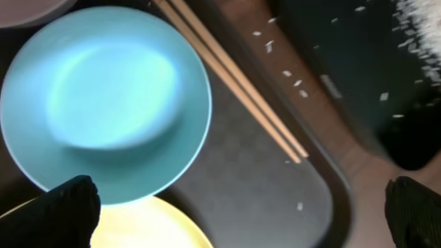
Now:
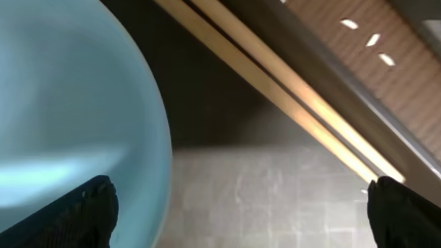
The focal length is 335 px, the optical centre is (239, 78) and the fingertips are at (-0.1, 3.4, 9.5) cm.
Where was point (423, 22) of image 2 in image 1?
[319, 75]
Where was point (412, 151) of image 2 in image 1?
[313, 142]
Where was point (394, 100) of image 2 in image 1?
[306, 115]
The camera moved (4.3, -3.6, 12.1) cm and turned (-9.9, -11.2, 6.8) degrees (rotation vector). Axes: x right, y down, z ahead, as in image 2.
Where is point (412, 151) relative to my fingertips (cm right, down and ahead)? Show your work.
In image 1: (313, 142)
Lens distortion: small
Corrected for the turn = (313, 142) rotated by (9.9, 11.2, -6.8) degrees = (388, 72)
Parallax in y = 72 - 151 = -79 px
Pixels from centre = 72 - 78 = -6 px
Depth = (focal length · move down - pixels from centre · move ahead) / parallax = (335 · (-3.6) - (-6) · 12.1) / (-79) = (-1206 - (-72.6)) / (-79) = -1133.4 / (-79) = 14.3 cm
Right of the camera = (x - centre x) · depth / focal length = (412 - 239) · 14.3 / 335 = 7.4 cm
Down from the camera = (y - centre y) · depth / focal length = (151 - 78) · 14.3 / 335 = 3.1 cm
From the fingertips = (right, down, depth) - fingertips = (7.4, 3.1, 14.3) - (-0.1, 3.4, 9.5) = (7.5, -0.3, 4.8) cm
Between the fingers? no
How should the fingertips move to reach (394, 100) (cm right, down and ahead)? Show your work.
In image 1: (306, 115)
Lens distortion: small
Corrected for the turn = (306, 115) rotated by (9.9, 11.2, -6.8) degrees = (378, 45)
Parallax in y = 45 - 100 = -55 px
Pixels from centre = 45 - 78 = -33 px
Depth = (focal length · move down - pixels from centre · move ahead) / parallax = (335 · (-3.6) - (-33) · 12.1) / (-55) = (-1206 - (-399.3)) / (-55) = -806.7 / (-55) = 14.7 cm
Right of the camera = (x - centre x) · depth / focal length = (394 - 239) · 14.7 / 335 = 6.8 cm
Down from the camera = (y - centre y) · depth / focal length = (100 - 78) · 14.7 / 335 = 1.0 cm
From the fingertips = (right, down, depth) - fingertips = (6.8, 1.0, 14.7) - (-0.1, 3.4, 9.5) = (6.9, -2.4, 5.2) cm
Between the fingers? no
